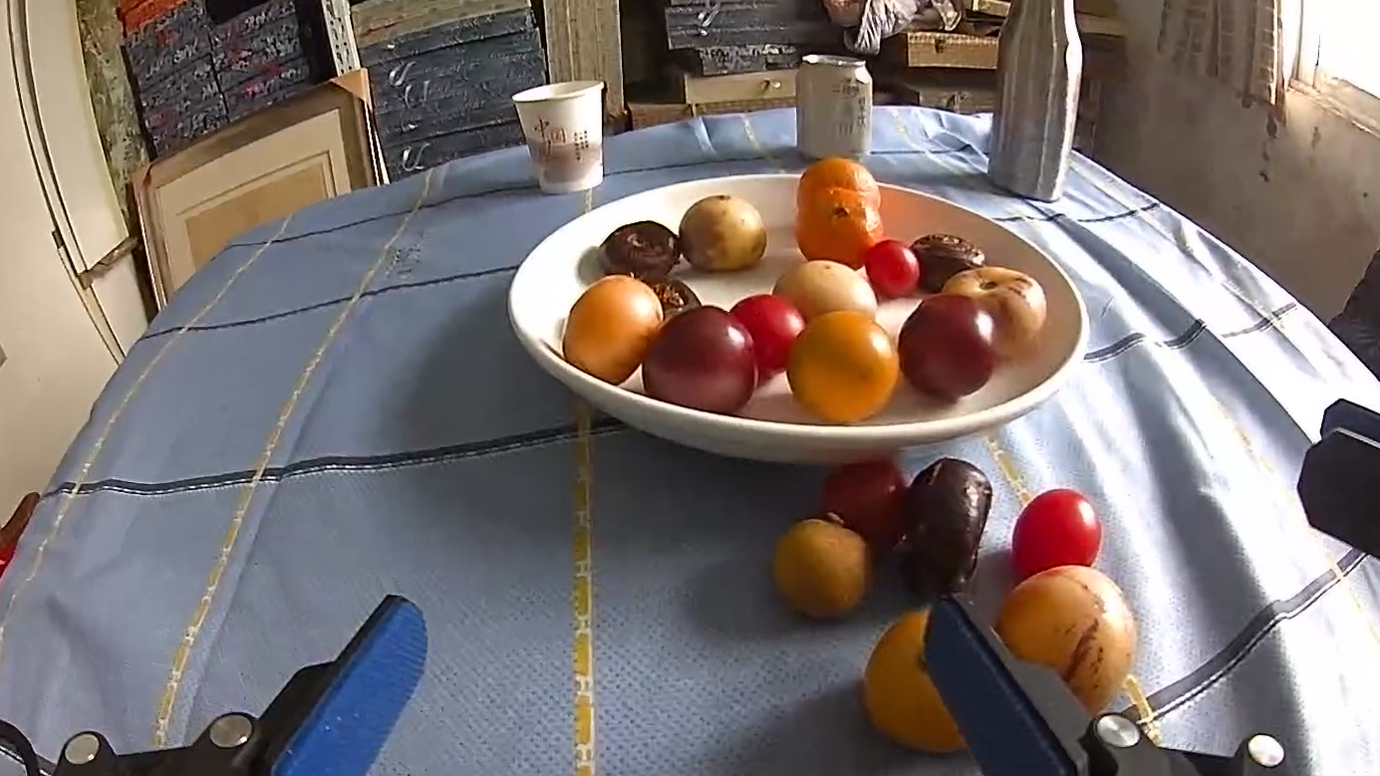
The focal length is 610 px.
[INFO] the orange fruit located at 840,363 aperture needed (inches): 1.4
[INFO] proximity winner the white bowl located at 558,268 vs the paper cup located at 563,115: white bowl
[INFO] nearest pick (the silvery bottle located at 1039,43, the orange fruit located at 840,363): orange fruit
